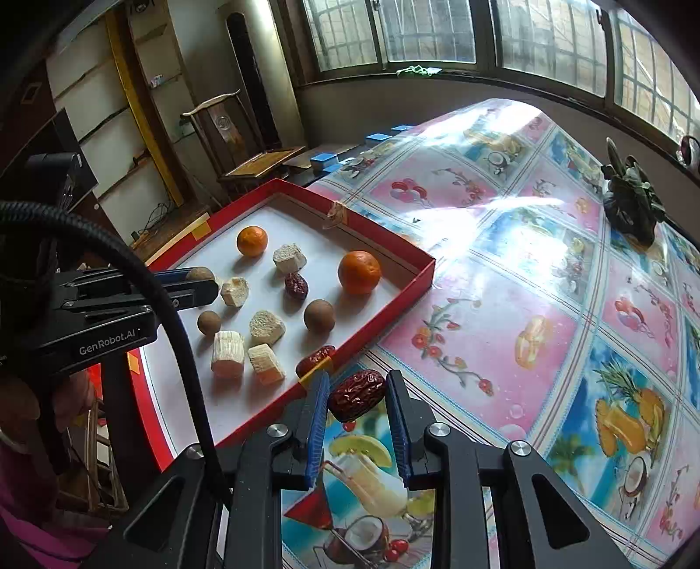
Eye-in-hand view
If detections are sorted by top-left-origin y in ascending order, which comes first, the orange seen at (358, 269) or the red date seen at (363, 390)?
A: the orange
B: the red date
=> A
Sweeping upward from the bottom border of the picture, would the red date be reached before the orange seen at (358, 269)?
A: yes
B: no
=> A
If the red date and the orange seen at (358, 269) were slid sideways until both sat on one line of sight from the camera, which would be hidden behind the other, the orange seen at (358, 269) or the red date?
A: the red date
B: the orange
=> B
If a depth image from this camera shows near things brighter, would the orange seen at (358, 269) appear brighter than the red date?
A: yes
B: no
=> B
